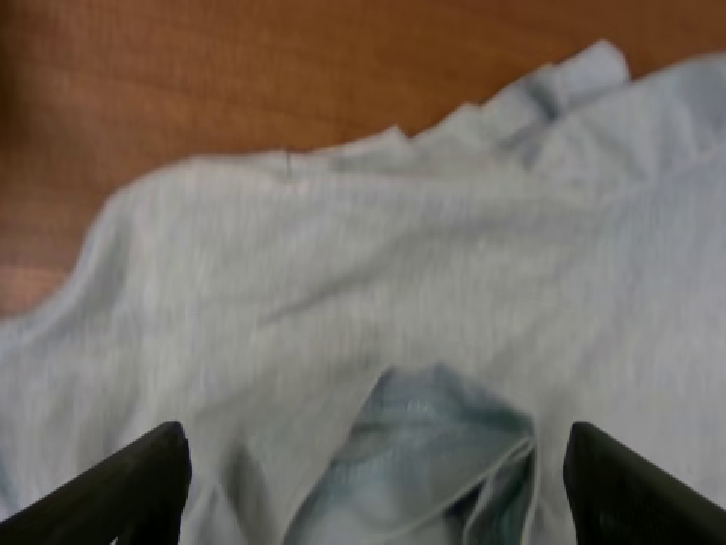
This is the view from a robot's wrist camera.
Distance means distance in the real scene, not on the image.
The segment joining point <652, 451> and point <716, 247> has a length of 91 mm.
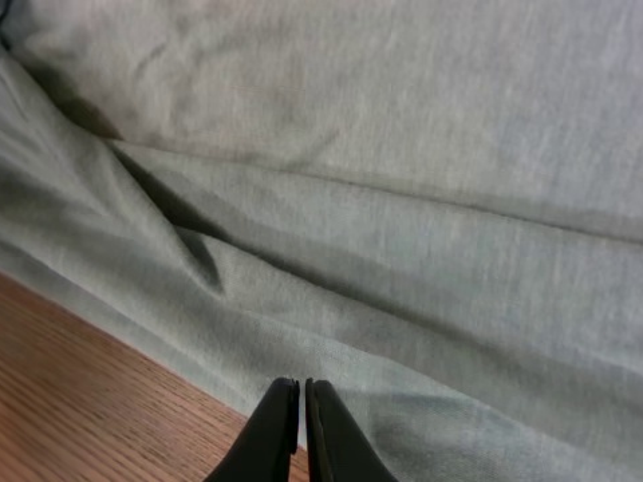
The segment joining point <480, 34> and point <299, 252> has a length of 68 mm.
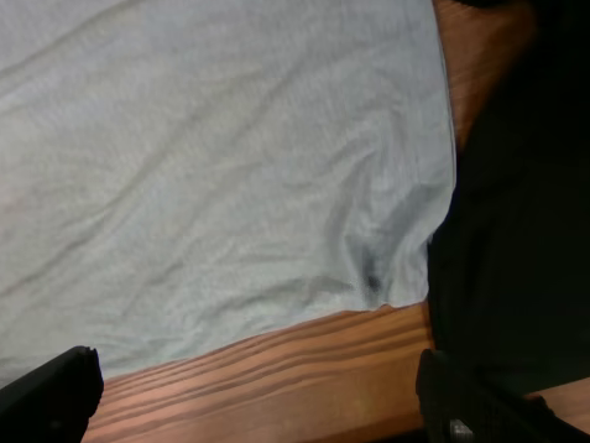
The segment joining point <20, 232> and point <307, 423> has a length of 301 mm.
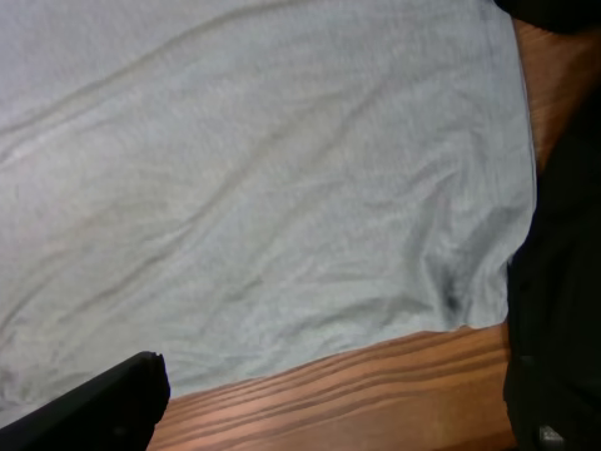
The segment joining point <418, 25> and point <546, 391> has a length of 234 mm.
